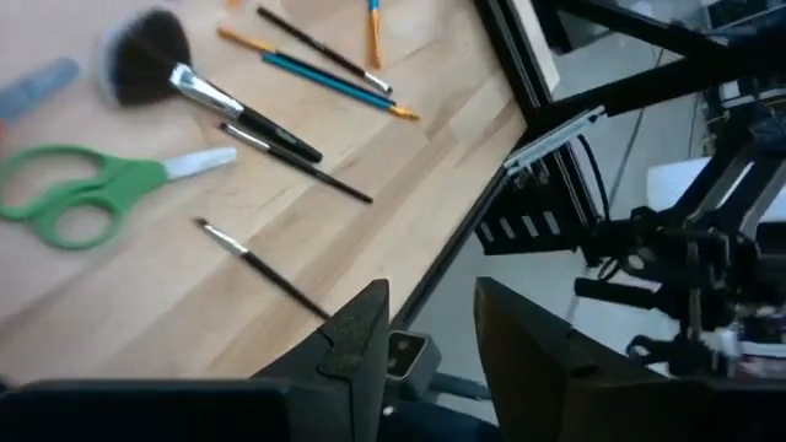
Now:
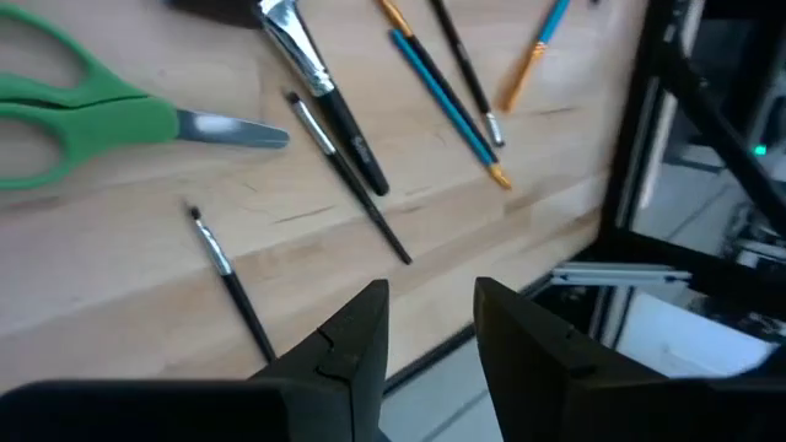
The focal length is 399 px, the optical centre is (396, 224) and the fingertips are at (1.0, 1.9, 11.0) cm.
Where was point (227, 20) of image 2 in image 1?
[160, 98]
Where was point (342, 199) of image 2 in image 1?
[294, 176]
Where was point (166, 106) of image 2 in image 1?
[152, 163]
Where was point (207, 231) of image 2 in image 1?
[217, 231]
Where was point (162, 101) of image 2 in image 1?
[149, 161]
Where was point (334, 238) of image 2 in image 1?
[305, 205]
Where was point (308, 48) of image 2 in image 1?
[216, 93]
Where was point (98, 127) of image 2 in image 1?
[123, 190]
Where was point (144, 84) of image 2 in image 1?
[134, 157]
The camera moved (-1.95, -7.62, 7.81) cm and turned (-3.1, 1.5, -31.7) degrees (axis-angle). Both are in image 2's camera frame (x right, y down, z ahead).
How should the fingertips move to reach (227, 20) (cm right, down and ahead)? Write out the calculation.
Same point in image 1: (160, 98)
Lens distortion: small
With the camera's turn undone = (160, 98) rotated by (3.1, -1.5, 31.7) degrees = (252, -40)
Parallax in y = -40 − 20 = -60 px
Pixels from centre = -40 − 224 = -264 px
Depth = (focal length × move down − pixels from centre × move ahead) ÷ parallax = (399 × (-7.62) − (-264) × 7.81) ÷ (-60) = (-3040.38 − (-2061.84)) ÷ (-60) = -978.54 ÷ (-60) = 16.3 cm
Right of the camera ≈ -7.0 cm
Down from the camera ≈ -8.5 cm
From the fingertips = (right, down, depth) − fingertips = (-7.0, -8.5, 16.3) − (1.0, 1.9, 11.0) = (-8.0, -10.4, 5.3) cm
Between the fingers? no
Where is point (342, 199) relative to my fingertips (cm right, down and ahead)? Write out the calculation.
Same point in image 1: (294, 176)
Lens distortion: small
With the camera's turn undone = (294, 176) rotated by (3.1, -1.5, 31.7) degrees = (329, 104)
Parallax in y = 104 − 199 = -95 px
Pixels from centre = 104 − 224 = -120 px
Depth = (focal length × move down − pixels from centre × move ahead) ÷ parallax = (399 × (-7.62) − (-120) × 7.81) ÷ (-95) = (-3040.38 − (-937.2)) ÷ (-95) = -2103.18 ÷ (-95) = 22.1 cm
Right of the camera = (x − centre x) × depth ÷ focal length = (342 − 396) × 22.1 ÷ 399 = -3.0 cm
Down from the camera = (y − centre y) × depth ÷ focal length = (199 − 224) × 22.1 ÷ 399 = -1.4 cm
From the fingertips = (right, down, depth) − fingertips = (-3.0, -1.4, 22.1) − (1.0, 1.9, 11.0) = (-4.0, -3.3, 11.1) cm
Between the fingers? no
